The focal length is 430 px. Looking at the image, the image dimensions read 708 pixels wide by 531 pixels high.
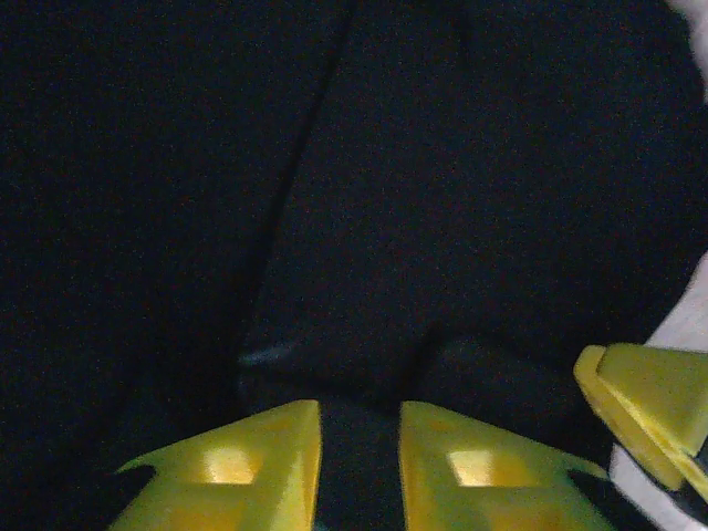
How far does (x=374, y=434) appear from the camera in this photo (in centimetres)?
17.2

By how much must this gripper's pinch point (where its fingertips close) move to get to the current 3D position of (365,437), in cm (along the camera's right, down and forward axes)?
(0.3, 3.4, 7.7)

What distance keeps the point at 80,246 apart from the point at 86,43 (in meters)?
0.053

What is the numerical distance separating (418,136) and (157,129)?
9.0cm

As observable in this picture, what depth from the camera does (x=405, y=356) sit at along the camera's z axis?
176 millimetres

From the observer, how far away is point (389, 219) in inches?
6.37

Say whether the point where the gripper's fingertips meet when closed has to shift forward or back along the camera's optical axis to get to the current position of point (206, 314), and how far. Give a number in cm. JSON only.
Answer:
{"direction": "forward", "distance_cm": 4.4}

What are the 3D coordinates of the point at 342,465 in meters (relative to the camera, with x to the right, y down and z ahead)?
(-0.004, 0.077, 0.165)

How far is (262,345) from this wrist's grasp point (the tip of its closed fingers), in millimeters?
64

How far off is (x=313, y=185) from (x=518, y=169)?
0.096 meters

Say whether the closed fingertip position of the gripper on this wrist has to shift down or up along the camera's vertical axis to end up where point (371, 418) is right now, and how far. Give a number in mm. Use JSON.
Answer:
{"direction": "down", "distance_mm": 27}

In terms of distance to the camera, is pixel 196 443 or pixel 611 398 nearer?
pixel 196 443

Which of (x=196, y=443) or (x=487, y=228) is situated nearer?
(x=196, y=443)

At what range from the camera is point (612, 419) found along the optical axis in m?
0.180

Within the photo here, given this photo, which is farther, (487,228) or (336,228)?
(487,228)

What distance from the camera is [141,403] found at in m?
0.132

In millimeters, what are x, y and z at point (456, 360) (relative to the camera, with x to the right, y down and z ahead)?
(44, 41, 186)

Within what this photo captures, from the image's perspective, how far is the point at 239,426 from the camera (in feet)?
0.251

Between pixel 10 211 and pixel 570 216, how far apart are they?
21.9 cm

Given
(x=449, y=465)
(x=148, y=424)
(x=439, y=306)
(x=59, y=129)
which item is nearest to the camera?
(x=449, y=465)

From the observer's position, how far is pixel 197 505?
0.058 metres

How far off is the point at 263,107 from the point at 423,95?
0.201 ft

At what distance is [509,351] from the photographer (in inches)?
7.98

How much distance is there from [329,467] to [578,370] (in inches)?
4.53

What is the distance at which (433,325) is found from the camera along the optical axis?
179 mm

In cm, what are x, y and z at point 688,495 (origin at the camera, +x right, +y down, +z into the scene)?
(13.0, 9.0, 16.6)

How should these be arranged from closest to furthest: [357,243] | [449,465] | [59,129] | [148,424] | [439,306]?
[449,465] < [59,129] < [148,424] < [357,243] < [439,306]
